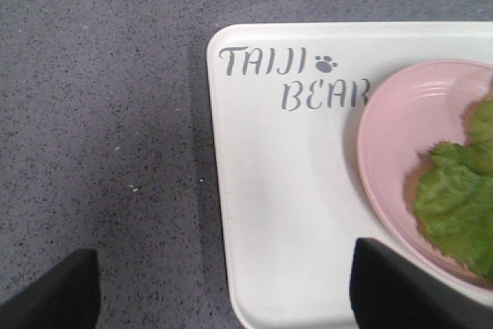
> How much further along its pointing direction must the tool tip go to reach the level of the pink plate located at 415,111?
0.235 meters
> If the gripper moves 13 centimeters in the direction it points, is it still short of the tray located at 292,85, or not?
yep
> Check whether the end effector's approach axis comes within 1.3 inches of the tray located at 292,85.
nope
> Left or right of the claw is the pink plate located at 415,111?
right
